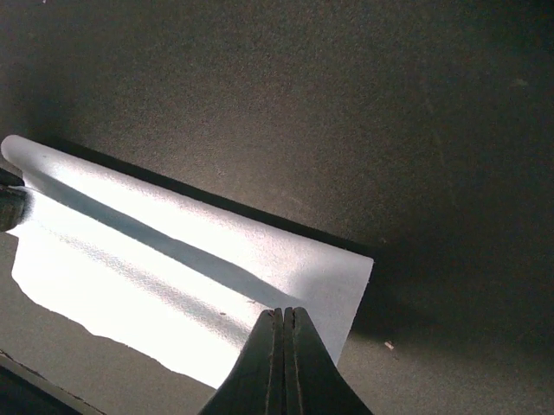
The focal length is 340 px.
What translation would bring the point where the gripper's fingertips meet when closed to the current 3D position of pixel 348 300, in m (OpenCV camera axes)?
(0.019, -0.006, 0.004)

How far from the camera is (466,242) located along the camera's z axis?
0.308 feet

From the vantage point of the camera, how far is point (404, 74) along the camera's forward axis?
0.089 metres

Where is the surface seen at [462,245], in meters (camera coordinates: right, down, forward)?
(0.053, 0.010, 0.094)

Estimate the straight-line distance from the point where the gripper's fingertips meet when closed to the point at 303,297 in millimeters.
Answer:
12

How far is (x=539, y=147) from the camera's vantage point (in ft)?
0.276

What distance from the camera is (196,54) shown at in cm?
10.4

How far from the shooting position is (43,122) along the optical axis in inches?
4.98

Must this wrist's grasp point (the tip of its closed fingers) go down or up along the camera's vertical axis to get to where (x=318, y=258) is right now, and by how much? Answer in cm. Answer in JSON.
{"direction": "up", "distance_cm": 1.9}

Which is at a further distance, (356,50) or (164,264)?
(164,264)

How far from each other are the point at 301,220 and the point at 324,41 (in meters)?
0.052

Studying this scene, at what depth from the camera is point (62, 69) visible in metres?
0.119

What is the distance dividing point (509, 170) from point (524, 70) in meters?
0.025

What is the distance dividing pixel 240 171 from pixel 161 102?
0.115 ft

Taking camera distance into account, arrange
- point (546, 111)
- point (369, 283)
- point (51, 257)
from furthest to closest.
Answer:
point (51, 257)
point (369, 283)
point (546, 111)

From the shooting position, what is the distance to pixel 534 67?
8.1cm

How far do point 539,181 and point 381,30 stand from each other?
0.056m

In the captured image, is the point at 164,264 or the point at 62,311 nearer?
the point at 164,264

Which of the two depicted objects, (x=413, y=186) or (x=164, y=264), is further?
(x=164, y=264)

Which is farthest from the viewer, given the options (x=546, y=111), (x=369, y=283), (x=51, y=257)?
(x=51, y=257)

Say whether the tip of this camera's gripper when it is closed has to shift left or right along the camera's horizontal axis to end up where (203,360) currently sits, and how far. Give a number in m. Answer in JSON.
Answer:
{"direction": "left", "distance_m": 0.028}

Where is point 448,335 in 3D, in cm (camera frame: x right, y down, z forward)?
(5.3, 3.8, 10.1)

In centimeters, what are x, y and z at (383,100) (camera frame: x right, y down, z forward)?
(3.0, -3.0, 9.2)

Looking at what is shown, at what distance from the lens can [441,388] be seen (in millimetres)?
104

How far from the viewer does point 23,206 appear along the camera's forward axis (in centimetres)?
11.8
